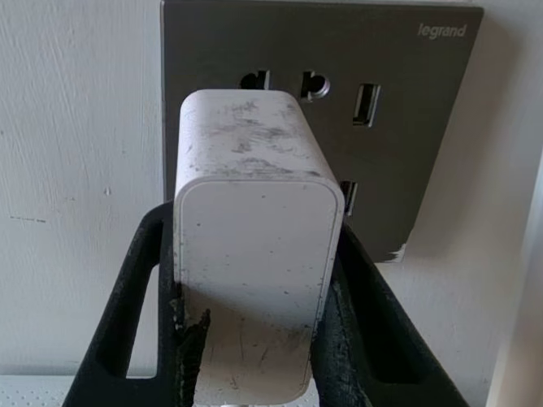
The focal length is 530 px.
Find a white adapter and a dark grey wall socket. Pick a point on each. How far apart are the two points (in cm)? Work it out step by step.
White adapter: pixel (259, 201), depth ~ 9.1 cm
Dark grey wall socket: pixel (368, 57), depth ~ 14.7 cm
Offset in the image plane ~ 5.8 cm
Depth offset = 14.7 - 9.1 = 5.6 cm
Total distance = sqrt(offset in the image plane**2 + depth offset**2) = sqrt(5.8**2 + 5.6**2) = 8.1 cm
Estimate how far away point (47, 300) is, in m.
0.212
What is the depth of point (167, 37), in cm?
14.4
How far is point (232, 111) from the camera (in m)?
0.114
